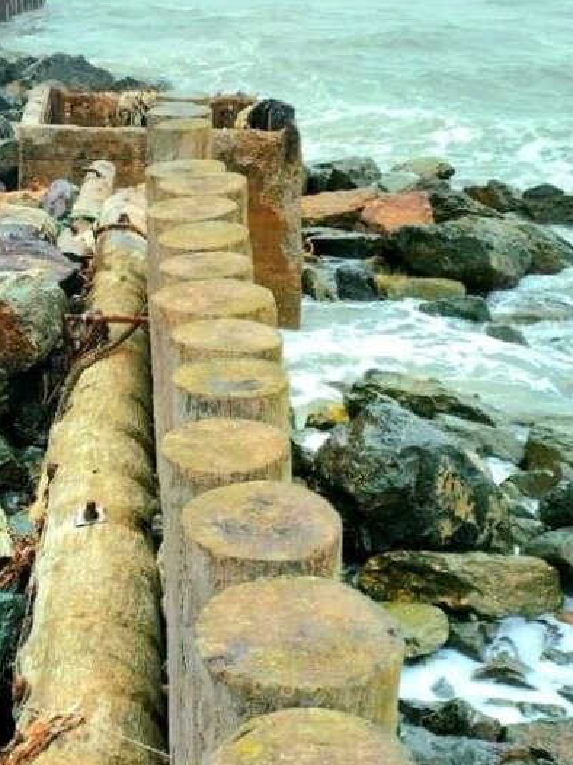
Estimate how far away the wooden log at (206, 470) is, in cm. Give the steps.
Opposite edges: (174, 428), (174, 579)
True span ≈ 32.4 cm
Apparent span = 579 − 428 = 151 px
Focal length ≈ 1180 px
Depth = focal length × true span ÷ apparent span = 1180 × 32.4 ÷ 151 = 253.2 cm
